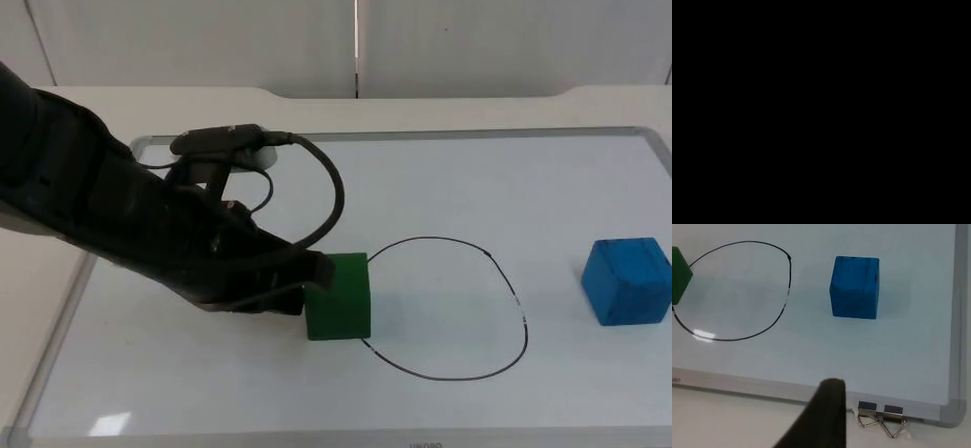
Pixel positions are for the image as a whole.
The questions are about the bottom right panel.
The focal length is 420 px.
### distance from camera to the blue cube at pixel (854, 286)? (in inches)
16.9 inches.

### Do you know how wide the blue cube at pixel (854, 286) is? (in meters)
0.051 meters.

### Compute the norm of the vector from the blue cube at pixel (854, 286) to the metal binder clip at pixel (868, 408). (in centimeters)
12.1 centimeters.

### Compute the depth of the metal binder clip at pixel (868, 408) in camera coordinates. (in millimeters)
394 millimeters.

